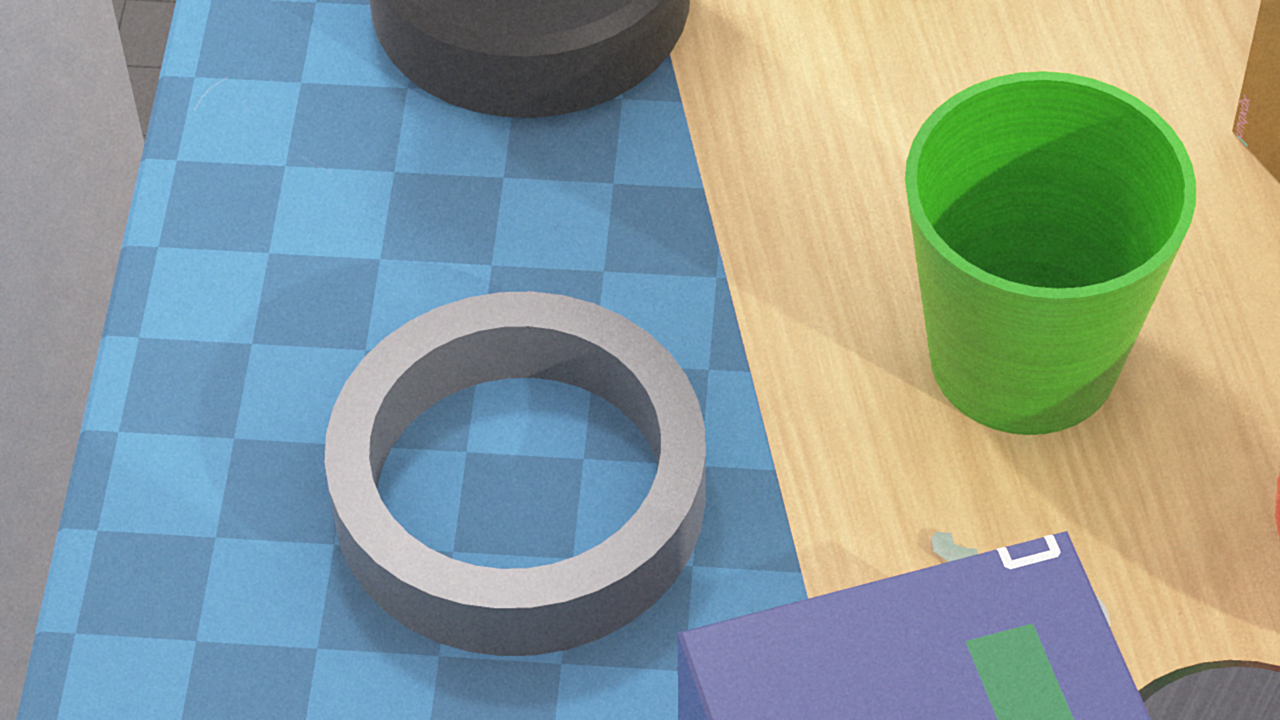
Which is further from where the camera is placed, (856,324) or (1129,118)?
(856,324)

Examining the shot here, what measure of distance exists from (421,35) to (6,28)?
0.851 feet

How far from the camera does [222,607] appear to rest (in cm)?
80.0

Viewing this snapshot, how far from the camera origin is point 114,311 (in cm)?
85.7

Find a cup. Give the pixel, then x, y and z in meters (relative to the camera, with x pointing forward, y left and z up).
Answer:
(1044, 222), at (0.836, -0.110, 0.037)

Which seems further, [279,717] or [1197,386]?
[1197,386]

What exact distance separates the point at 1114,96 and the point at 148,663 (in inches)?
11.37

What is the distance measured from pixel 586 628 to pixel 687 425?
60 millimetres

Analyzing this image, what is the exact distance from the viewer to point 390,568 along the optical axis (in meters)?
0.778

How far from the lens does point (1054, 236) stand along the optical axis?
83.8 centimetres

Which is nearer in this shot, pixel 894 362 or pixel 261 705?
pixel 261 705

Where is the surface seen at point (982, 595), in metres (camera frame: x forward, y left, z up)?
(0.561, -0.062, -0.043)

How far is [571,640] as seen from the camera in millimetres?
788

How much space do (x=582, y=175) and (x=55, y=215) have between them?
34.6 cm

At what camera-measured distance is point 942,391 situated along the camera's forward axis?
32.89 inches

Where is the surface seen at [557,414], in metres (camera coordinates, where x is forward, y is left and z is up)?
(0.834, 0.022, -0.015)

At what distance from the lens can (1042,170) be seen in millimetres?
822

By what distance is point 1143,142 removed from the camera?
798 mm
